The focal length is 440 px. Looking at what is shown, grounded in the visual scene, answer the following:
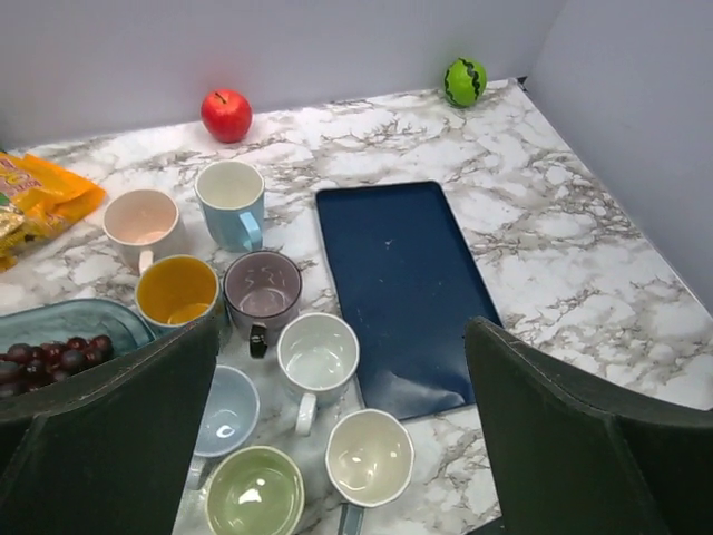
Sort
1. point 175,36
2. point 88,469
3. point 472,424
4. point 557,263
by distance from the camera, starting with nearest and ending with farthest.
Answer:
1. point 88,469
2. point 472,424
3. point 175,36
4. point 557,263

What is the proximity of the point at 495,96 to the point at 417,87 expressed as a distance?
0.17 m

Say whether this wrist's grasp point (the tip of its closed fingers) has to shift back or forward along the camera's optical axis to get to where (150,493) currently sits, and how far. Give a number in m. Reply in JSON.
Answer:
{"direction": "back", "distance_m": 0.047}

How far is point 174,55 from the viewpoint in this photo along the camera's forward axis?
2.093 ft

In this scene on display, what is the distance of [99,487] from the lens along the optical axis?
3.24 inches

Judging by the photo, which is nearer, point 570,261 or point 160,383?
point 160,383

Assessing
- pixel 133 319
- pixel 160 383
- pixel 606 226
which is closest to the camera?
pixel 160 383

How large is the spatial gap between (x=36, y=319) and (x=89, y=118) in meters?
0.37

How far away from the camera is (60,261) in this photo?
0.57 metres

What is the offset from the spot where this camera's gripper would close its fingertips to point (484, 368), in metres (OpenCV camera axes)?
(0.043, 0.010, -0.020)

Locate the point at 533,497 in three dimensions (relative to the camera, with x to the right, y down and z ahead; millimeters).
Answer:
(38, 49, 93)

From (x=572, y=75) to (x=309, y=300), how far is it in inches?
27.70

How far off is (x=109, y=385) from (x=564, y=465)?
3.53 inches

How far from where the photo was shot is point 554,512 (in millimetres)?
84

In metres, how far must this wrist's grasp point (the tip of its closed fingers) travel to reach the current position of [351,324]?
0.43

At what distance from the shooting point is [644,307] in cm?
66.5

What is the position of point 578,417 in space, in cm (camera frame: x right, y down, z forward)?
(3.7, 2.5, 7.4)

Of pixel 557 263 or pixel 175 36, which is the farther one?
pixel 557 263

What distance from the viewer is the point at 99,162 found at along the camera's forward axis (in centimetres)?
66.6

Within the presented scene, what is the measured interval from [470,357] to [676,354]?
2.133 feet

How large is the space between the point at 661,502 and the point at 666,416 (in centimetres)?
1.3

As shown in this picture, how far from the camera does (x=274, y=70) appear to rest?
722 mm

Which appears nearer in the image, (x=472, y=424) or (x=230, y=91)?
(x=472, y=424)

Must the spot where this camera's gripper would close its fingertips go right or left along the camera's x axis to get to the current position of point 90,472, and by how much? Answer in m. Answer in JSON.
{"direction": "left", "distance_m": 0.043}

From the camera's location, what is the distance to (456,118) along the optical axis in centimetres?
83.8

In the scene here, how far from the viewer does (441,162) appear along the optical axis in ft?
2.52

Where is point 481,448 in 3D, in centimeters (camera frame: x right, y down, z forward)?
(14.7, 21.1, 52.1)
